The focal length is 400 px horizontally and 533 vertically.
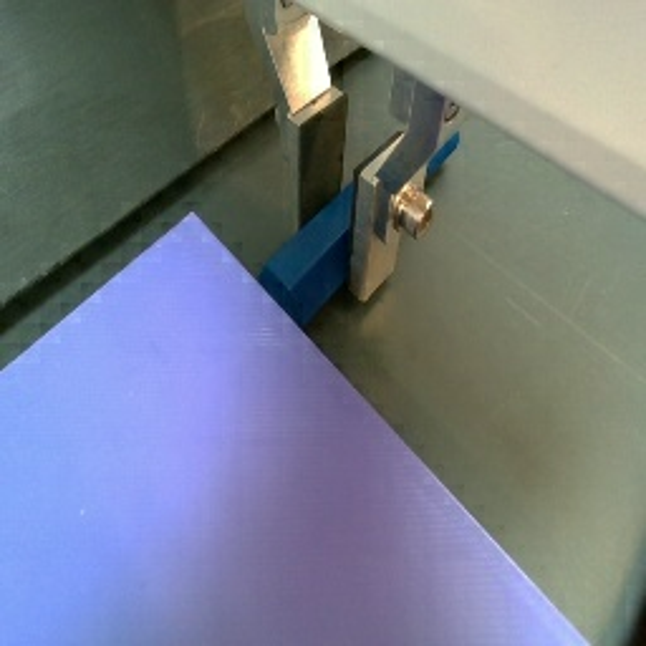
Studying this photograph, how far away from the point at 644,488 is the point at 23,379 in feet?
0.53

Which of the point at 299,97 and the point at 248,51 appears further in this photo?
the point at 248,51

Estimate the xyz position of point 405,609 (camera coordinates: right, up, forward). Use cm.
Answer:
(1.3, -3.0, 5.5)

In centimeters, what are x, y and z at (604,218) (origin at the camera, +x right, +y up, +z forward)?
(12.3, 3.4, 16.6)

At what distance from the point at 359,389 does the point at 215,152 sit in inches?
4.42

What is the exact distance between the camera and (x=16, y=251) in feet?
0.45

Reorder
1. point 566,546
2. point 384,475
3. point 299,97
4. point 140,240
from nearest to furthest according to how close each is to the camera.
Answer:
1. point 384,475
2. point 566,546
3. point 299,97
4. point 140,240

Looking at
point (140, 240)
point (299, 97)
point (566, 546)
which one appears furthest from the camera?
point (140, 240)

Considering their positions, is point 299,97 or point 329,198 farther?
point 329,198

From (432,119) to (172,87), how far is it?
115 mm

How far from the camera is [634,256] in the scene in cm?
15.7

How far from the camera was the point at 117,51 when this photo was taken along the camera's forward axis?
15.1cm

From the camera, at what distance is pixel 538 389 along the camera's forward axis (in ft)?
0.43

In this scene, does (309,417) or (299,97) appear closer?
(309,417)

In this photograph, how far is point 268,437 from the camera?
2.61 inches

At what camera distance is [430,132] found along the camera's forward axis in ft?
0.33

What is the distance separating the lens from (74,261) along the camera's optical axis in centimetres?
15.6

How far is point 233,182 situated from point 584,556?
0.16 metres

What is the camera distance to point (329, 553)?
0.06 m

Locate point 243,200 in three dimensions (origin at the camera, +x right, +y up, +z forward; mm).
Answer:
(-31, 41, 172)

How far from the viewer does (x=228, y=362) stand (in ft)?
0.24

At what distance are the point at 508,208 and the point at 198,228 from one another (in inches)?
5.42

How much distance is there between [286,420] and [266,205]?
0.378 feet
